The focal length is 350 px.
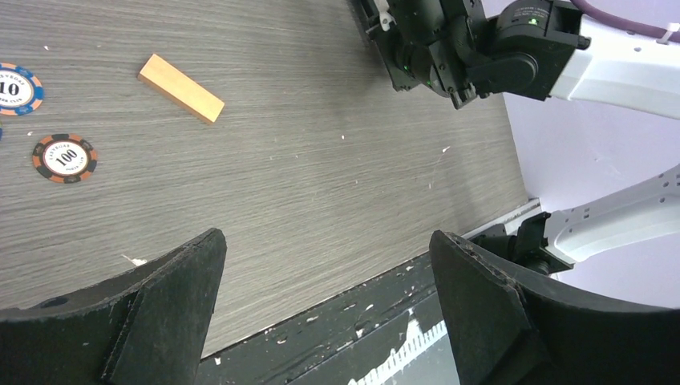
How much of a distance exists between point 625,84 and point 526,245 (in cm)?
29.1

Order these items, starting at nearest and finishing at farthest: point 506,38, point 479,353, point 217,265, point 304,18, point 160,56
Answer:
point 479,353, point 217,265, point 506,38, point 160,56, point 304,18

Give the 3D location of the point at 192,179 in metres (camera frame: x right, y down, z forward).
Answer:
(-0.142, -0.014, 0.332)

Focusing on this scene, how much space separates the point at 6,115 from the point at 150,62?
0.370 ft

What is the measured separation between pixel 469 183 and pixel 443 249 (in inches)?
21.62

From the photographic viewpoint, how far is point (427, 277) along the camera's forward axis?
526 millimetres

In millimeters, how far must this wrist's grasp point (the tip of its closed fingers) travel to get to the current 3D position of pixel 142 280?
77

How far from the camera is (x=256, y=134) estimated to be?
1.254ft

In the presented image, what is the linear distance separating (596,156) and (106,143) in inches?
33.20

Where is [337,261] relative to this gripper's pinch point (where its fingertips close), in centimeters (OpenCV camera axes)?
(0.1, 6.6, 27.7)

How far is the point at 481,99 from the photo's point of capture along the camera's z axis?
2.363 ft

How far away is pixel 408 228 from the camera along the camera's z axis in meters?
0.516

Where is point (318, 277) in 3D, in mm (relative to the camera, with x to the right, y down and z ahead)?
(-25, 98, 405)

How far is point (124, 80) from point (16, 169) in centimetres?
11.0

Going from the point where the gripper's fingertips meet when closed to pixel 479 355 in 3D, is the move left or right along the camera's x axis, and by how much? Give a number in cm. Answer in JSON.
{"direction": "right", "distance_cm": 4.4}

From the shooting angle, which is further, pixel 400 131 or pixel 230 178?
pixel 400 131

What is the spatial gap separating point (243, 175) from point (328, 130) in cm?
13.5

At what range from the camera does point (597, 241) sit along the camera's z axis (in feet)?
1.456

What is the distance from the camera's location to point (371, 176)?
0.484 metres

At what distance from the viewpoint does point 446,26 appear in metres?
0.320

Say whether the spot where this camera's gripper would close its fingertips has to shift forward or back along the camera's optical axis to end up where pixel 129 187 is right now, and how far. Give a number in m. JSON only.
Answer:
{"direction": "forward", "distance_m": 0.148}

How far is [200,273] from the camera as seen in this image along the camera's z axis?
0.113 m

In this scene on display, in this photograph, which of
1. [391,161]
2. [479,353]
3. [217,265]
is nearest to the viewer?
[479,353]

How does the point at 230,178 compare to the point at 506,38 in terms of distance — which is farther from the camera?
the point at 230,178

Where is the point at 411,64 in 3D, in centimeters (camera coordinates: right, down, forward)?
(8.0, -14.4, 38.6)

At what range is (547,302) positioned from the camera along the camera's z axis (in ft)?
0.225

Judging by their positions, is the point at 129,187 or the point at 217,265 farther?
the point at 129,187
